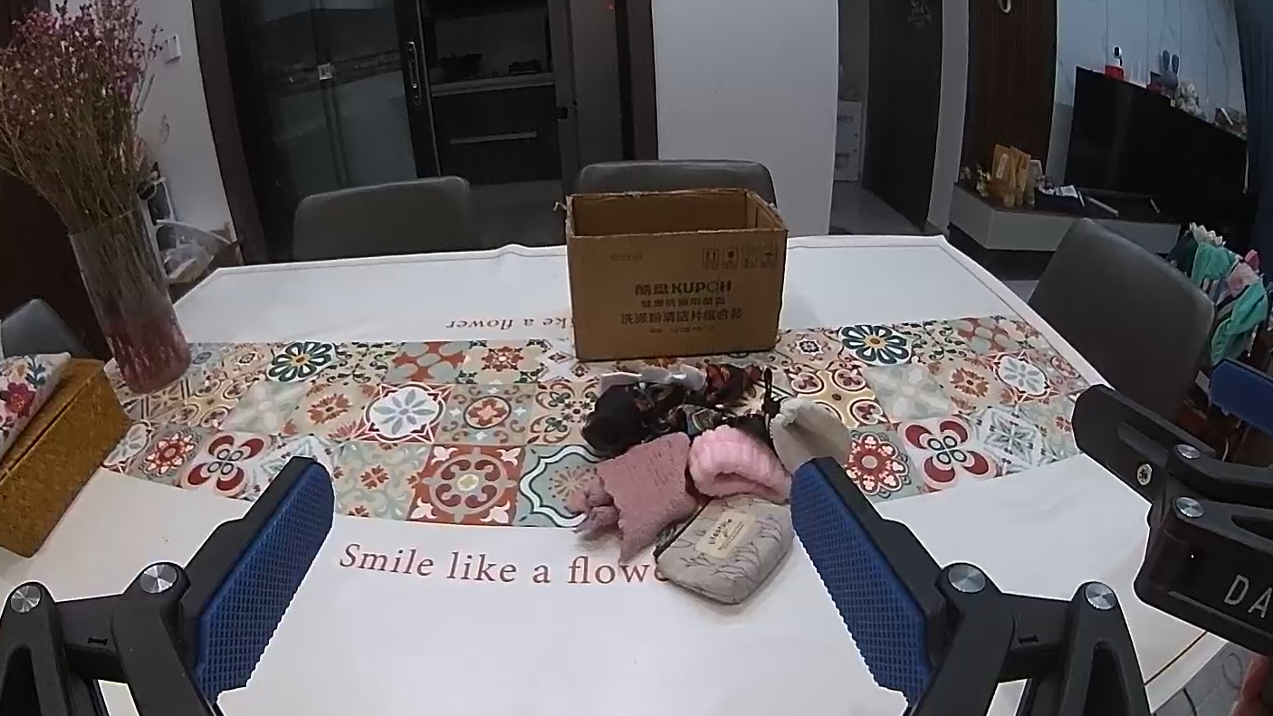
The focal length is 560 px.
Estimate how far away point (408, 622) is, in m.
0.340
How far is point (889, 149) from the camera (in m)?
3.040
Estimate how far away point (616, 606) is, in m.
0.346
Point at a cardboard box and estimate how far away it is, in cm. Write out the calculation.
Location: (670, 273)
Endpoints: (569, 277), (784, 269)
Size in the image = √((784 − 569)² + (277 − 269)²) = 215 px
Real size ≈ 22.6 cm
Distance = focal length × real size / size in the image = 560 × 22.6 / 215 = 58.9 cm
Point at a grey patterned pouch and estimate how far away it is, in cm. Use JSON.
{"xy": [731, 543], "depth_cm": 36.3}
